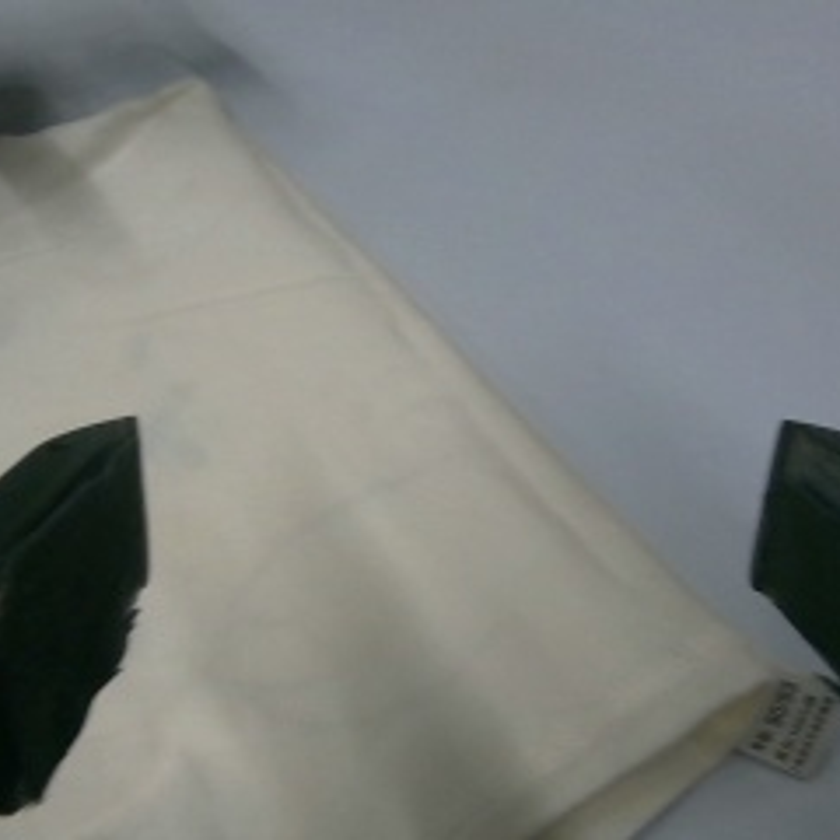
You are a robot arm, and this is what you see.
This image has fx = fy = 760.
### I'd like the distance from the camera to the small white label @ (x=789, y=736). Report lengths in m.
around 0.136 m

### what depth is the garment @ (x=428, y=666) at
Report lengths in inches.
around 6.0 in

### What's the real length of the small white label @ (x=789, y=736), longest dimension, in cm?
around 1.8 cm

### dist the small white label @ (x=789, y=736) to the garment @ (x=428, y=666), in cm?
around 6.6 cm

